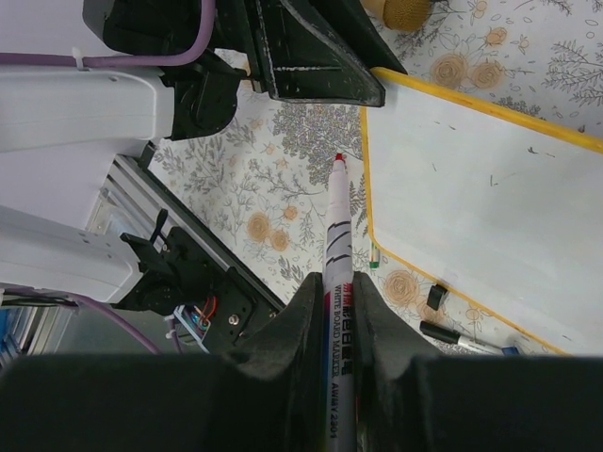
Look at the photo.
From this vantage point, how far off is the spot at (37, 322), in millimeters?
896 millimeters.
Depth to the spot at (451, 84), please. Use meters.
0.418 meters.
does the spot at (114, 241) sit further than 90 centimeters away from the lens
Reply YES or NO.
NO.
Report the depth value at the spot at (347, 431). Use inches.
3.7 inches.
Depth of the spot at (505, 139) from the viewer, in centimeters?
23.9 centimeters.
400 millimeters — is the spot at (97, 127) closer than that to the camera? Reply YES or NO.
YES.
